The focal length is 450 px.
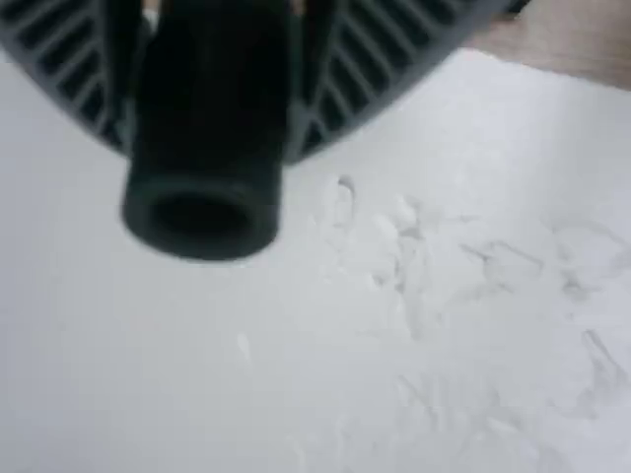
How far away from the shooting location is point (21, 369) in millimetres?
232

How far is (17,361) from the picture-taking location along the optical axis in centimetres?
23.1

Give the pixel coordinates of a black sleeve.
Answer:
(201, 212)
